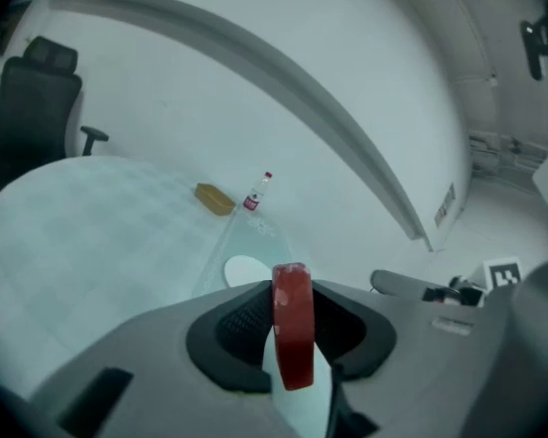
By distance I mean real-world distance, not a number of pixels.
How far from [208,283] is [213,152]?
0.73 metres

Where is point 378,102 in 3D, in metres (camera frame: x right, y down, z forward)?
(0.656, -0.730, 0.665)

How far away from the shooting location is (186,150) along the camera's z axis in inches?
28.88

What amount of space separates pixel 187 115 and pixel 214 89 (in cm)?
20.8

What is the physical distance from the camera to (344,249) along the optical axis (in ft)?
4.30

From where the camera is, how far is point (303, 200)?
1.01 m

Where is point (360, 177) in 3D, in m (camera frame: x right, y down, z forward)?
(0.673, -0.320, 1.030)

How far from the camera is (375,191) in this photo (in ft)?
3.66

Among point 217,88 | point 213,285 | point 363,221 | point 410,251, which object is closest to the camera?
point 213,285

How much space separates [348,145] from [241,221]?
0.89 meters

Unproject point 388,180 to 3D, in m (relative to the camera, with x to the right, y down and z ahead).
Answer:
(0.970, -0.321, 1.048)

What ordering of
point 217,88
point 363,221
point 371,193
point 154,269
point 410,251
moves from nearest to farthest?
point 154,269 < point 217,88 < point 371,193 < point 363,221 < point 410,251

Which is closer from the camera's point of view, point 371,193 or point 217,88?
point 217,88

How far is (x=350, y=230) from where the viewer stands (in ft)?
4.03

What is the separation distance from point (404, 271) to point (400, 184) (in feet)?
6.19

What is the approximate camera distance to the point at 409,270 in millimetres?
1946

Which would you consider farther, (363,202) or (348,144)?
(363,202)

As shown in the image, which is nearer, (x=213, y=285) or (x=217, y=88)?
(x=213, y=285)

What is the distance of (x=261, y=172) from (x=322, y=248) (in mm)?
810

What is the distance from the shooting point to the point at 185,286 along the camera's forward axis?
249 millimetres

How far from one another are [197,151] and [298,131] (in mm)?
606

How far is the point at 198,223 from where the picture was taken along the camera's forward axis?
43.5 cm

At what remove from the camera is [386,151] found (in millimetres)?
818
